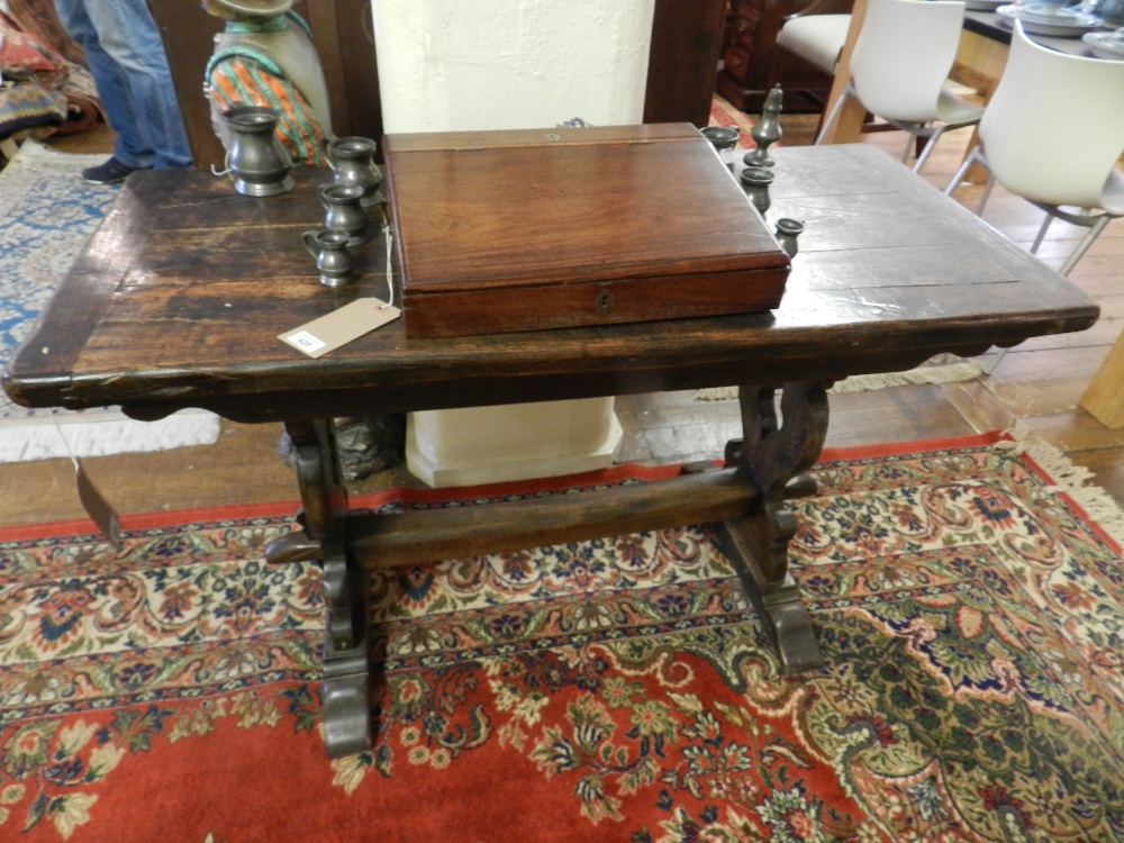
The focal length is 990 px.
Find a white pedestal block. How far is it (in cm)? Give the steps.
Location: (511, 441)
Edge pixels: (406, 452), (619, 432)
Apparent size = sqrt((619 - 406)**2 + (452 - 432)**2) = 214 px
True size ~ 35.6 cm
Distance from the camera = focal length * true size / apparent size = 990 * 35.6 / 214 = 164.7 cm
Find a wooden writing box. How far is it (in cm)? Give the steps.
Location: (572, 228)
Edge pixels: (393, 221), (774, 238)
Apparent size = sqrt((774 - 393)**2 + (238 - 221)**2) = 381 px
True size ~ 39.7 cm
Distance from the camera = focal length * true size / apparent size = 990 * 39.7 / 381 = 103.2 cm
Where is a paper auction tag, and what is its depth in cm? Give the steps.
Location: (340, 326)
Edge pixels: (283, 342), (396, 307)
Apparent size = sqrt((396 - 283)**2 + (342 - 307)**2) = 118 px
True size ~ 12.0 cm
Distance from the camera = focal length * true size / apparent size = 990 * 12.0 / 118 = 100.7 cm
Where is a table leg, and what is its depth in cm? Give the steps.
Location: (336, 585)
Edge pixels: (309, 423), (356, 750)
Apparent size = sqrt((356 - 309)**2 + (750 - 423)**2) = 330 px
True size ~ 43.6 cm
Distance from the camera = focal length * true size / apparent size = 990 * 43.6 / 330 = 130.8 cm
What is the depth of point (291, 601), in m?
1.460
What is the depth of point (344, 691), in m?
1.296
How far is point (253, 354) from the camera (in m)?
0.964
